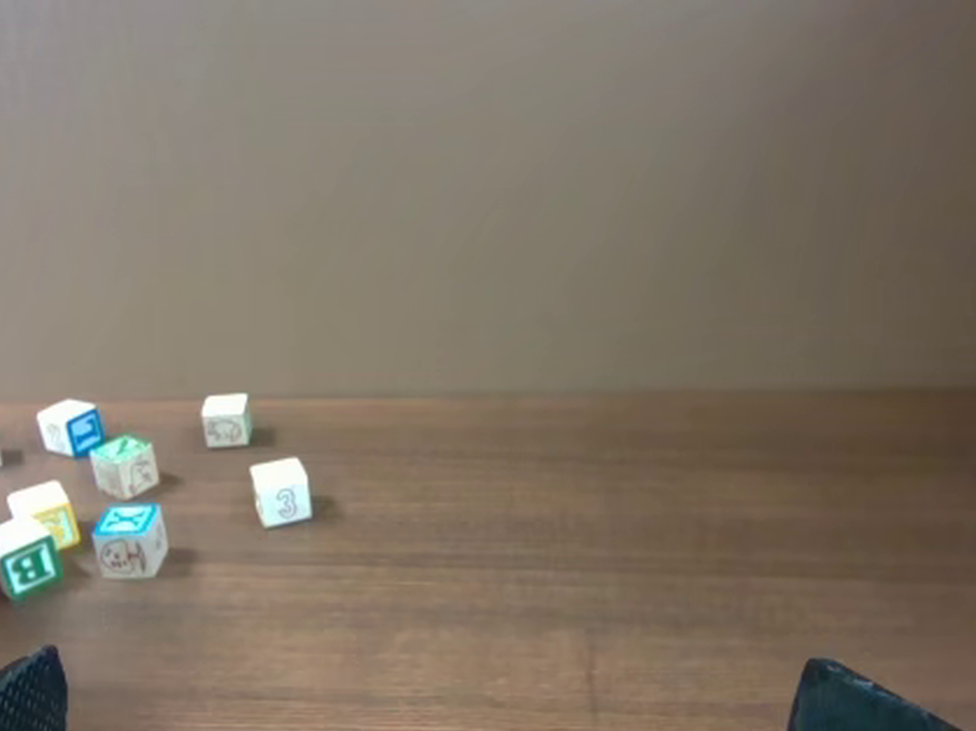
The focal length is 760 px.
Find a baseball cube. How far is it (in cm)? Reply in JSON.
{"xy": [133, 527], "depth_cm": 41.2}
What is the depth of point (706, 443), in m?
0.550
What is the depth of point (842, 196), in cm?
56.7
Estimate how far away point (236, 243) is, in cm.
59.2
